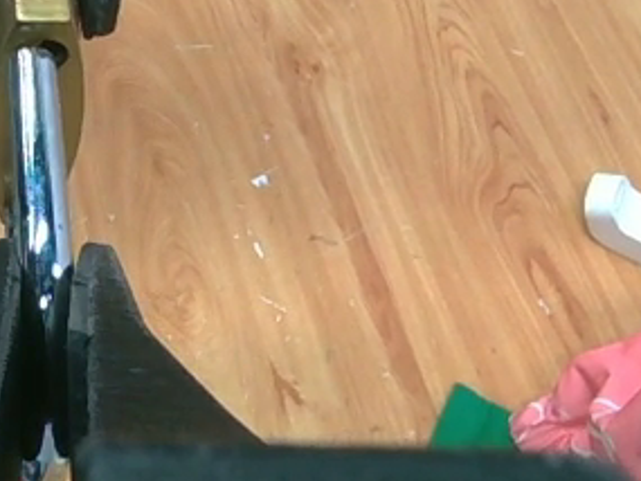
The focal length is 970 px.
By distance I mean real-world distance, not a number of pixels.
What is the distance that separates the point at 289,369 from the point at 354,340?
0.038 meters

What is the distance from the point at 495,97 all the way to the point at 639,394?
0.237 m

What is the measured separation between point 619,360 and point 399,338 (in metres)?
0.103

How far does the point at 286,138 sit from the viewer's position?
55.0 cm

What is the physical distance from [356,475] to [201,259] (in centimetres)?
47.3

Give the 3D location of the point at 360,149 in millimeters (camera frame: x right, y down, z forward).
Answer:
(20, -52, 559)

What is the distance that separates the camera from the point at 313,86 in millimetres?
570

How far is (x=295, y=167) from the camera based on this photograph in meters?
0.543

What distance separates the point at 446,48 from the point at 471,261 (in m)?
0.141

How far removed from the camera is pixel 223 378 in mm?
481

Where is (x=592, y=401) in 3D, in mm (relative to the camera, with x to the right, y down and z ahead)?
(108, 65, 441)

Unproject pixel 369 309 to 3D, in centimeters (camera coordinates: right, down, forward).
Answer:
(2.2, 3.4, 51.8)

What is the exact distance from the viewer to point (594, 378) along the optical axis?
18.32 inches

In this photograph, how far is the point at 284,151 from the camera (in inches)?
21.48

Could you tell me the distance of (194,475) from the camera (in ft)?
0.111

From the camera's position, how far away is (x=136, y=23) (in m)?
0.556

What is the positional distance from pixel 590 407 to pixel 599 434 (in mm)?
11

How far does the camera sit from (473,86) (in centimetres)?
60.0
